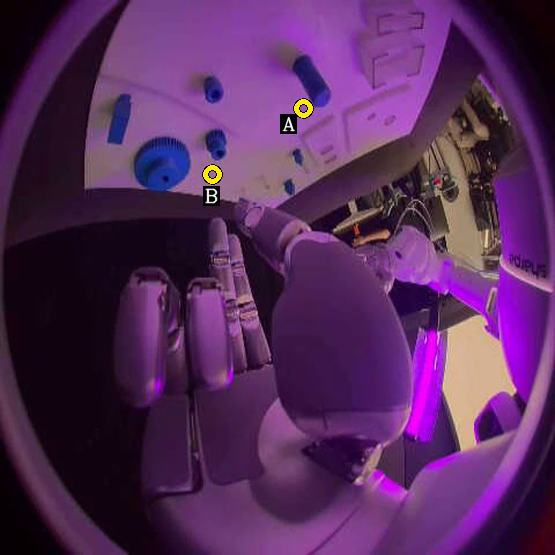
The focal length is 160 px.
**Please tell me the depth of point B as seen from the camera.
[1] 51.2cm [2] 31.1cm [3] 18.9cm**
3

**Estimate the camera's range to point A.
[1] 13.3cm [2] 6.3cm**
1

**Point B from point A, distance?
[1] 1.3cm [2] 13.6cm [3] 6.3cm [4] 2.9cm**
2

